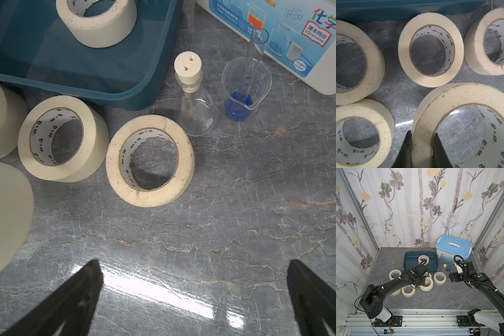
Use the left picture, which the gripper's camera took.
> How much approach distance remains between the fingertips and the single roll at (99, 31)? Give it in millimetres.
Along where the gripper points, the separation between its tips and the single roll at (99, 31) is 282 mm.
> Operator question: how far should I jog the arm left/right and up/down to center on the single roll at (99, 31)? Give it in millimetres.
Depth aside, aligning with the single roll at (99, 31) needs a move of 147 mm to the left and 127 mm up.
